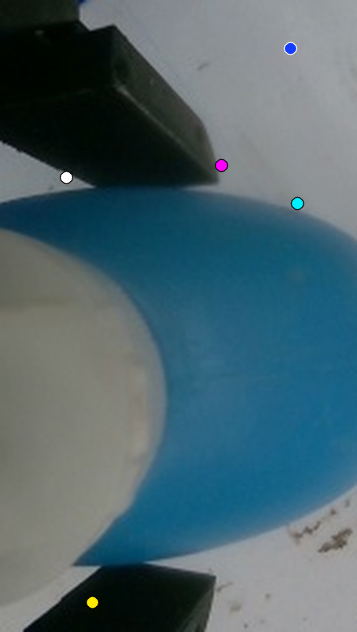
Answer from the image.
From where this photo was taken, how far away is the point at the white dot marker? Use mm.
238
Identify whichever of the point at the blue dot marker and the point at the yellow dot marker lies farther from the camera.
point at the blue dot marker
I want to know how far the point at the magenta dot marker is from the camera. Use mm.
226
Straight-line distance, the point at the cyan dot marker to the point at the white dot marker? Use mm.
105
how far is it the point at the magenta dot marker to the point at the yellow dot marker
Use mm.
182
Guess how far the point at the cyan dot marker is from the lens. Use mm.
221
